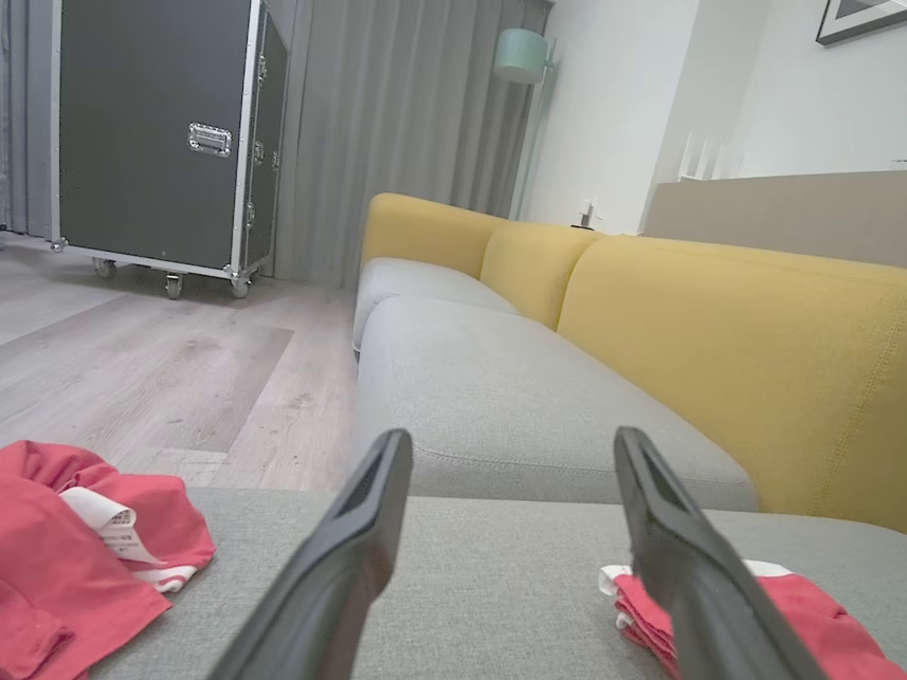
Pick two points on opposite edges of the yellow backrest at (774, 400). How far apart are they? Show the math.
Actual size ≈ 41.5 cm
Edge pixels: (758, 495), (801, 256)
Size in pixels = √((801 − 758)² + (495 − 256)²) = 243 px
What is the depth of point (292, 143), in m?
3.081
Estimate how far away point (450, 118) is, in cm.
326.2
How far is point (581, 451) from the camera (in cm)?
69.1
